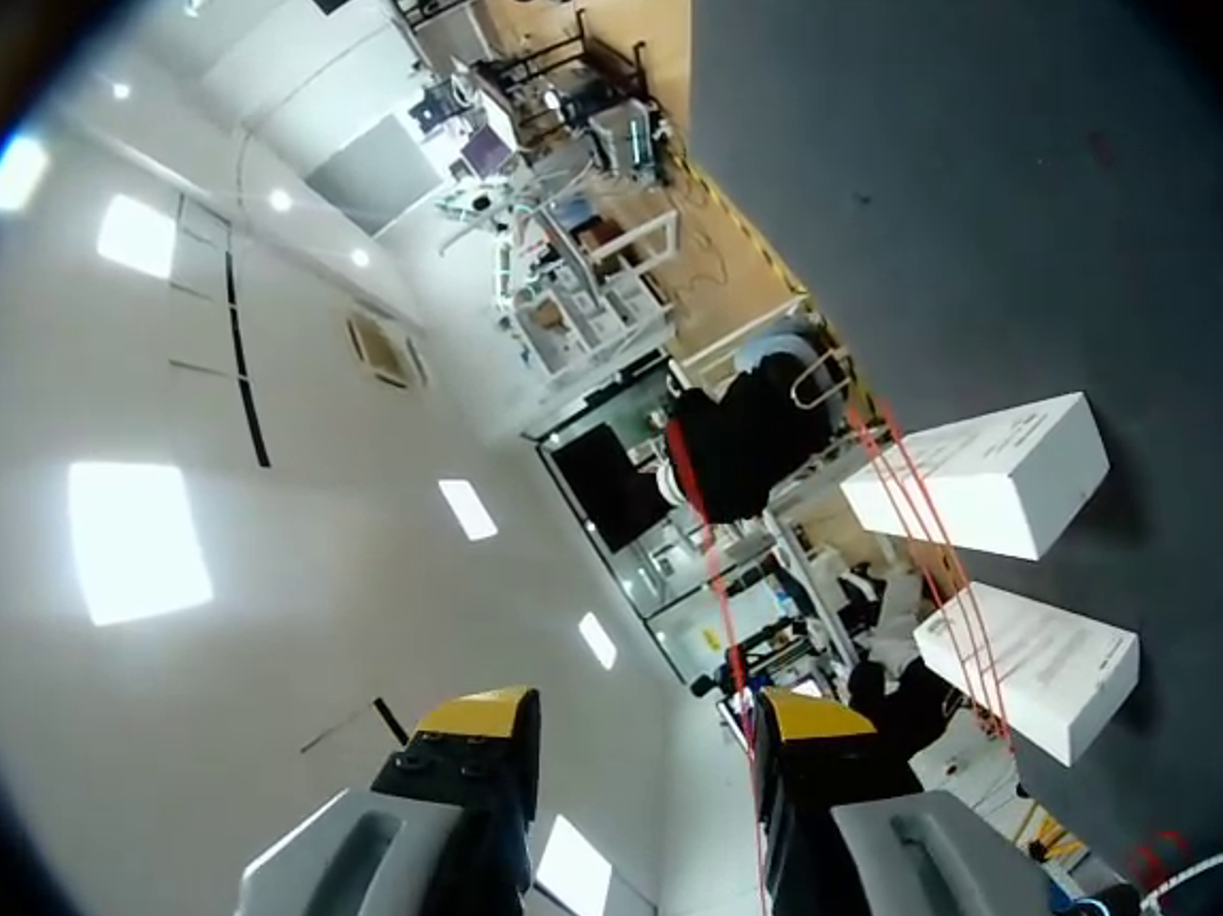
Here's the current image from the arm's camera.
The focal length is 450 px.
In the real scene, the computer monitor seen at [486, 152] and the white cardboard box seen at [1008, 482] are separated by 243.9 centimetres, point to point.
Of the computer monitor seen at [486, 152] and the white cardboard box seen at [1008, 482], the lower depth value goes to the white cardboard box.
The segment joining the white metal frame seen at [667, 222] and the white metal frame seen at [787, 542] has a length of 219.4 centimetres.
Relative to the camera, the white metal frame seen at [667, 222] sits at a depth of 257.8 centimetres.
